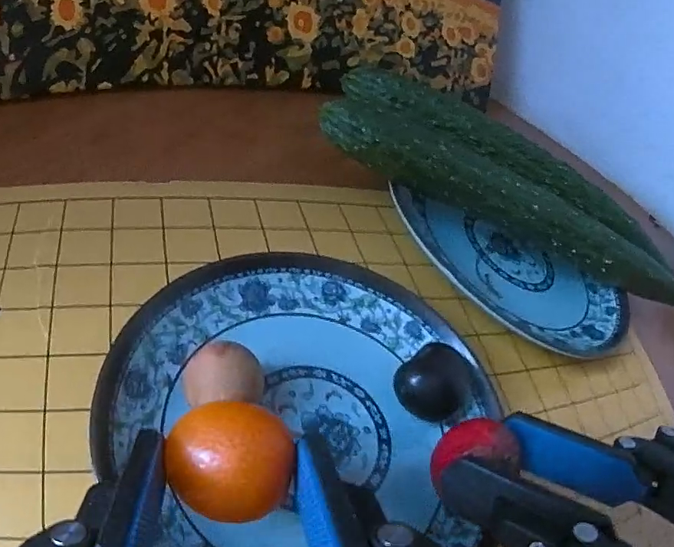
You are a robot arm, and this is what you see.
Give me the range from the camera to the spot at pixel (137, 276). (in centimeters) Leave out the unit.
17.9
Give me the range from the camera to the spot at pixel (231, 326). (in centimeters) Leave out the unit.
17.1
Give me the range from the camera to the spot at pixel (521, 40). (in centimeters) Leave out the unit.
46.6
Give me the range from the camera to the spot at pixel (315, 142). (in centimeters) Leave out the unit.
30.4
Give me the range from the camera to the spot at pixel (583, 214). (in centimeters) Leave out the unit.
25.0
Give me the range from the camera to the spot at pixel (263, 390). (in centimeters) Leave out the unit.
15.9
